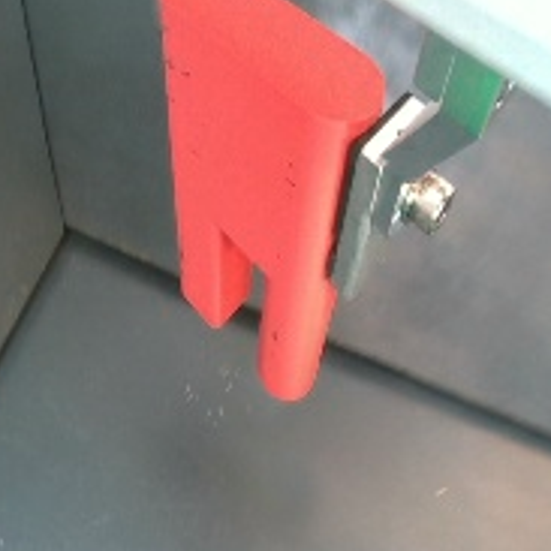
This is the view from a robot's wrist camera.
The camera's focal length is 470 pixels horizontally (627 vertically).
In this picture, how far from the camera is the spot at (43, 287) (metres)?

0.294 metres

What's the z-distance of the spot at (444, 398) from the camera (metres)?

0.313 metres

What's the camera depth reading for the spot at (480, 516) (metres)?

0.282 metres

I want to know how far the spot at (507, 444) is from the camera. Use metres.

0.307 metres

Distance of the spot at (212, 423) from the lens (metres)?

0.276 metres

